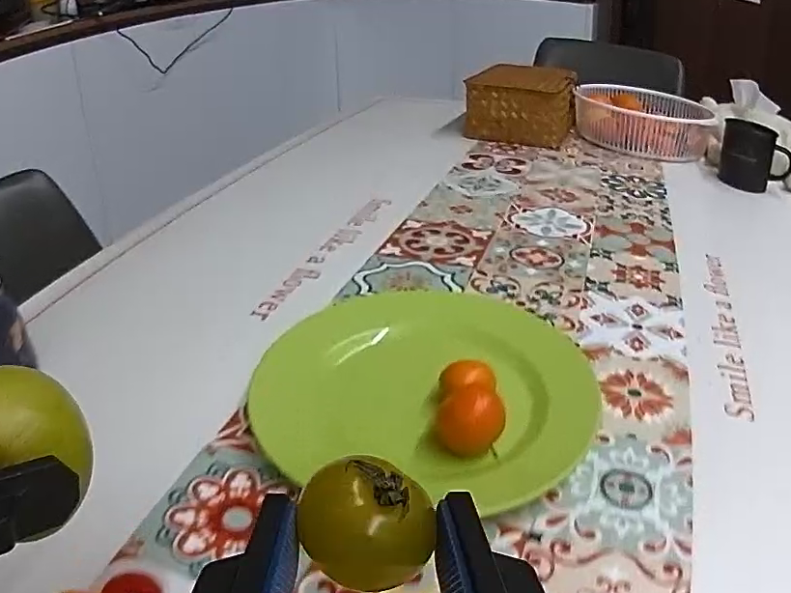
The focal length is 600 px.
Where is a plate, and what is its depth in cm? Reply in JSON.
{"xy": [349, 384], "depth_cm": 39.5}
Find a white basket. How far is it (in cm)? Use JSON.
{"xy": [671, 127], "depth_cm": 79.5}
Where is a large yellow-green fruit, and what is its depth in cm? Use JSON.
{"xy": [11, 415], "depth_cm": 13.1}
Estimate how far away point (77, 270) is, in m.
0.57
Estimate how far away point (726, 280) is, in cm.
50.9
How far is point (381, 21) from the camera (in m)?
1.83
